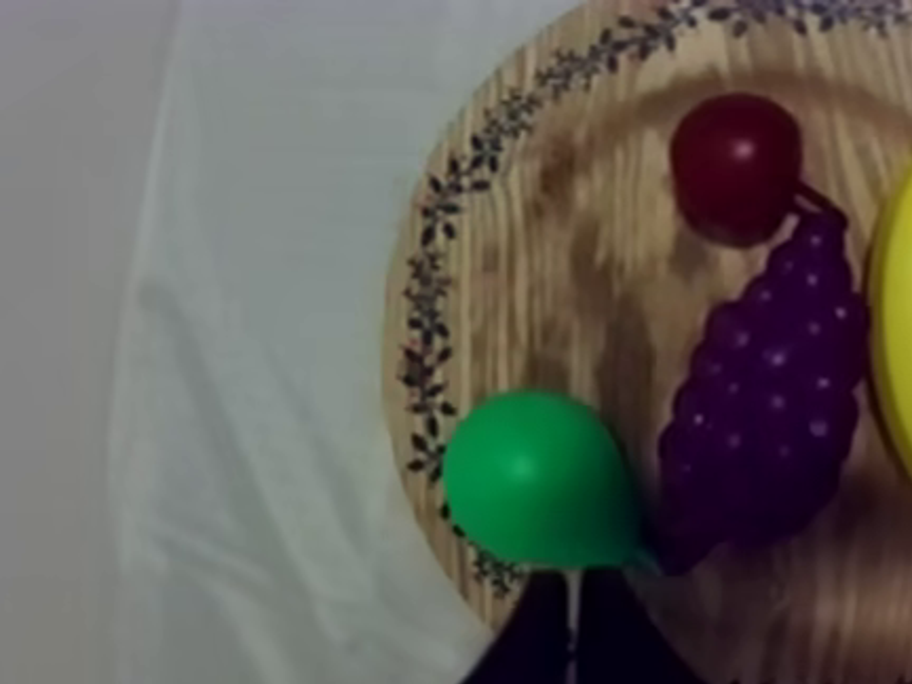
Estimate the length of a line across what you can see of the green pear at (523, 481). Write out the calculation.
Real size ≈ 7.1 cm
Endpoints: (442, 487), (629, 474)
Size in pixels = √((629 - 442)² + (487 - 474)²) = 187 px
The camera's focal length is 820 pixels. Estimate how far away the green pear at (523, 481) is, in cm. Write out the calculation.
Depth = focal length × real size / size in pixels = 820 × 7.1 / 187 = 31.1 cm
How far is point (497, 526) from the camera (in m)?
0.300
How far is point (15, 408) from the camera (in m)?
0.395
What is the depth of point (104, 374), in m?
0.457
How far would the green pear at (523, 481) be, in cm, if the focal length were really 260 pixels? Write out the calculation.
Depth = focal length × real size / size in pixels = 260 × 7.1 / 187 = 9.9 cm
